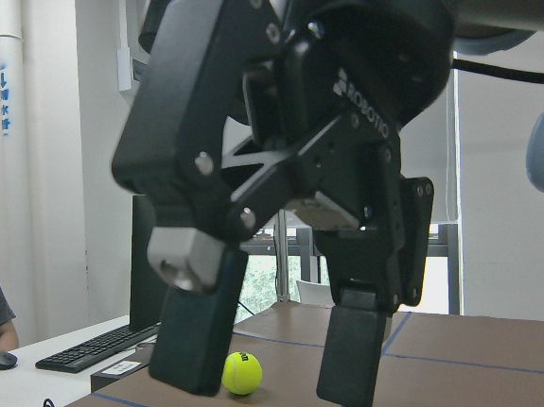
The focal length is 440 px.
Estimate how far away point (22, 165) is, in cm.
242.8
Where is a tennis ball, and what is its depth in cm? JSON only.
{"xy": [242, 373], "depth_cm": 70.8}
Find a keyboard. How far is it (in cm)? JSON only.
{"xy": [99, 348], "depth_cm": 127.9}
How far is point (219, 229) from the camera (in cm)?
11.5
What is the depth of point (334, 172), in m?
0.15
